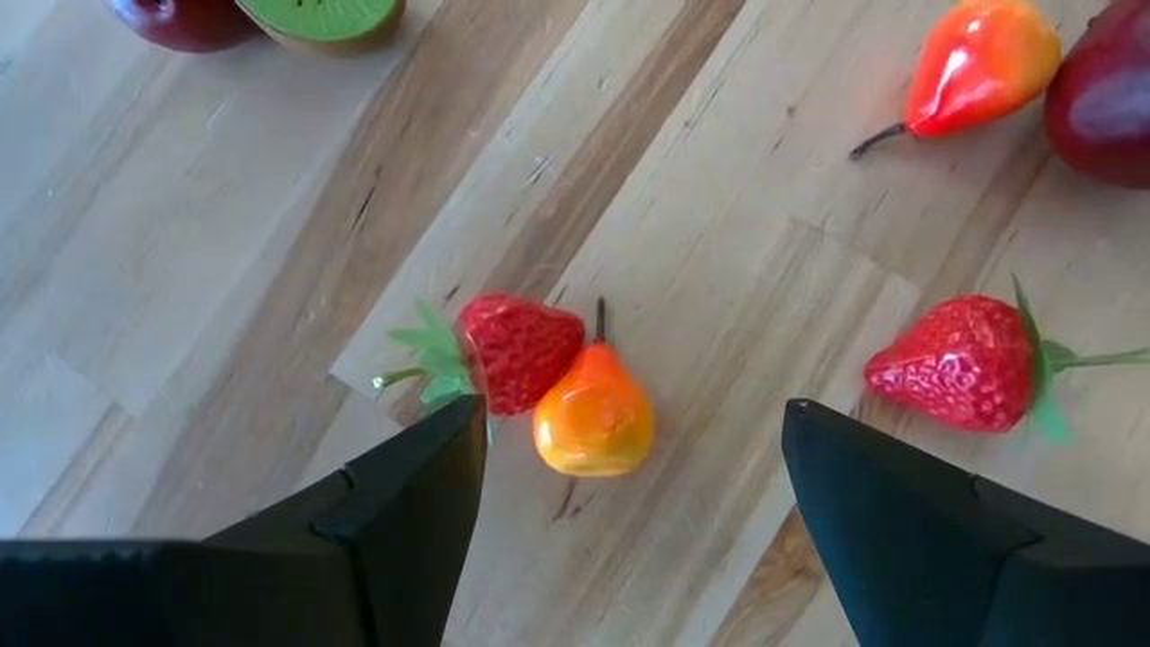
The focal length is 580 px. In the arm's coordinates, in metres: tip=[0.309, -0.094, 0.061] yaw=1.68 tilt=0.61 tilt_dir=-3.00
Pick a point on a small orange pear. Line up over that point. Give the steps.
Small orange pear: pixel (593, 414)
Where the gripper would land: (625, 439)
Gap right in the image ≈ -0.007 m
Gap up in the image ≈ 0.006 m
Image right, in the arm's axes = (cos(yaw), sin(yaw)) = (cos(1.68), sin(1.68)) = (-0.109, 0.994)
Image up, in the arm's axes = (-sin(yaw), cos(yaw)) = (-0.994, -0.109)
Move = gap right · image right + gap up · image up = -0.007 · (-0.109, 0.994) + 0.006 · (-0.994, -0.109) = (-0.005, -0.008) m
New position = tip + move = (0.309, -0.094) + (-0.005, -0.008) = (0.304, -0.102) m
Distance to move = √((-0.005)² + (-0.008)²) = 0.009 m
Lined up already (within 0.02 m)? 0.009 < 0.02, so yes
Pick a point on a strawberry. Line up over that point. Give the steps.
Strawberry: pixel (513, 351)
Where the gripper would land: (625, 439)
Gap right in the image ≈ -0.027 m
Gap up in the image ≈ 0.021 m
Image right, in the arm's axes = (cos(yaw), sin(yaw)) = (cos(1.68), sin(1.68)) = (-0.109, 0.994)
Image up, in the arm's axes = (-sin(yaw), cos(yaw)) = (-0.994, -0.109)
Move = gap right · image right + gap up · image up = -0.027 · (-0.109, 0.994) + 0.021 · (-0.994, -0.109) = (-0.018, -0.029) m
New position = tip + move = (0.309, -0.094) + (-0.018, -0.029) = (0.291, -0.123) m
Distance to move = √((-0.018)² + (-0.029)²) = 0.034 m
Lined up already (within 0.02 m)? 0.034 ≥ 0.02, so no
